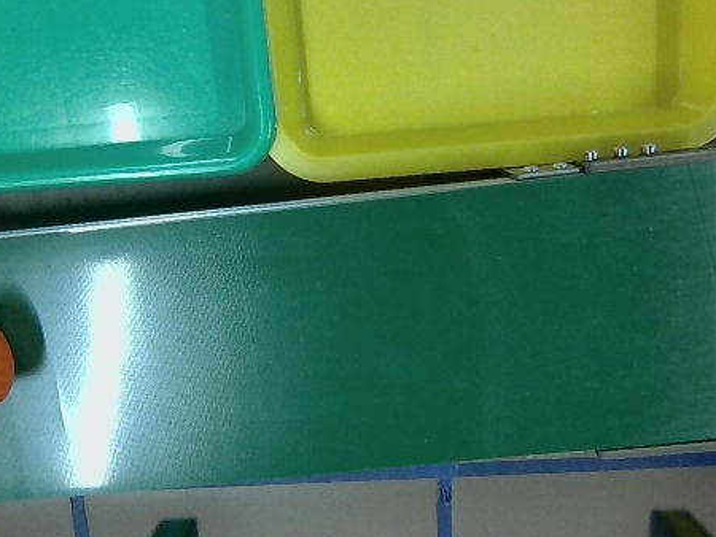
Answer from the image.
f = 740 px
> Give the depth of the spot at pixel (503, 267) relative to the camera. Answer in cm.
About 38.0 cm
> Give the depth of the spot at pixel (326, 490) relative to the camera. Answer in cm.
About 48.4 cm
> Give the depth of the spot at pixel (572, 245) relative to the camera. Answer in cm.
About 37.6 cm
> Give the depth of the spot at pixel (158, 116) relative to the camera. Answer in cm.
About 43.0 cm
> Give the depth of the spot at pixel (31, 293) relative to the camera. Answer in cm.
About 39.3 cm
> Give the depth of the spot at pixel (10, 534) relative to the camera. Answer in cm.
About 50.1 cm
